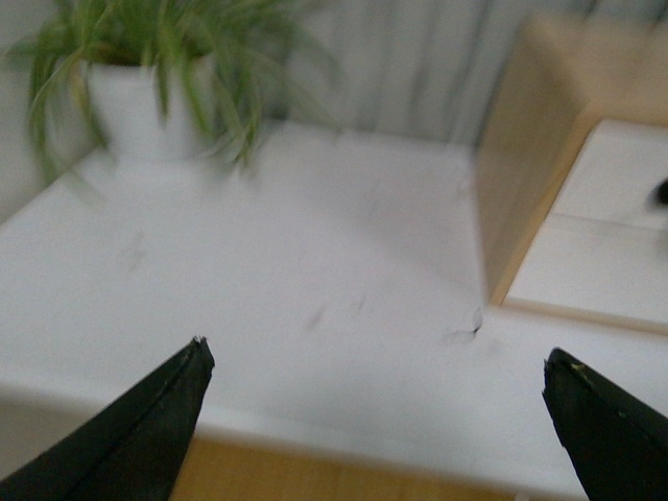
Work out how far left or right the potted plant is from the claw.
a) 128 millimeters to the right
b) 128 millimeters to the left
b
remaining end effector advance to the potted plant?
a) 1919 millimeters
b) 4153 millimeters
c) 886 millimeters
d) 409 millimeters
d
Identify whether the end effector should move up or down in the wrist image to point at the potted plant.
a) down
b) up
b
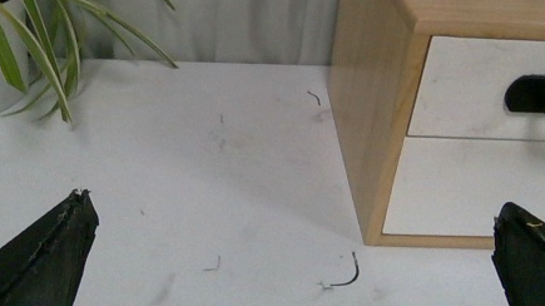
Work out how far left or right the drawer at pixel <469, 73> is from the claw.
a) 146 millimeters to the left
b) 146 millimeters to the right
b
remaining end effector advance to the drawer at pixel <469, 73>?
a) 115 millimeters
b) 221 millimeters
b
